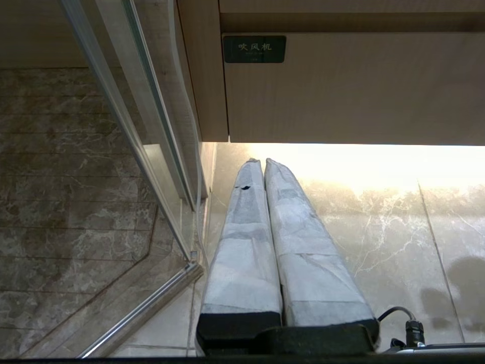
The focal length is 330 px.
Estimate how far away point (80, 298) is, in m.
0.698
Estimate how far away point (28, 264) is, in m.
0.739
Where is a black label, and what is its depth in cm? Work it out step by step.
Location: (247, 49)
Opposite edges: (223, 49), (285, 49)
Size in pixels = 285 - 223 = 62 px
True size ≈ 9.5 cm
Depth = focal length * true size / size in pixels = 330 * 9.5 / 62 = 50.6 cm
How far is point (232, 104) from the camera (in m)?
0.608
